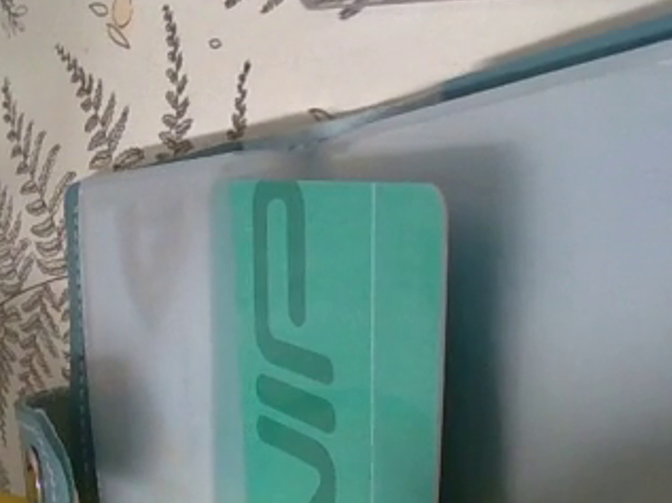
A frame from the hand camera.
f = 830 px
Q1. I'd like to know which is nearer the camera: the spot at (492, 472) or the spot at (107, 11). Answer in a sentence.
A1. The spot at (492, 472) is closer to the camera.

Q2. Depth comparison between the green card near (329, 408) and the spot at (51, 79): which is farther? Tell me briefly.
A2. The spot at (51, 79).

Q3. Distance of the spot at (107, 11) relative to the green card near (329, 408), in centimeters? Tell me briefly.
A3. Somewhere around 11.0 cm.

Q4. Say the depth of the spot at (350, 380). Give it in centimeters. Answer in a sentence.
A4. It's about 9.6 cm away.

